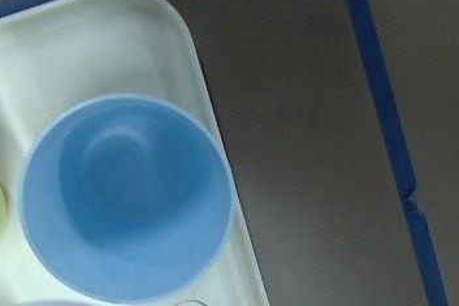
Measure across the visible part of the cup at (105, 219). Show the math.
True size ≈ 9.4 cm
Edges: (52, 273), (200, 125)
Size in pixels = √((200 − 52)² + (273 − 125)²) = 209 px
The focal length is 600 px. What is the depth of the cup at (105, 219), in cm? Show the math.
Depth = focal length × true size / size in pixels = 600 × 9.4 / 209 = 27.0 cm
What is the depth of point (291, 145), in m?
0.288
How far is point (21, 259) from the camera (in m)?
0.290
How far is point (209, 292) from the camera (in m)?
0.297
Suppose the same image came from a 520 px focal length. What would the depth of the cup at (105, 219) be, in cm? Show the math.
Depth = focal length × true size / size in pixels = 520 × 9.4 / 209 = 23.4 cm
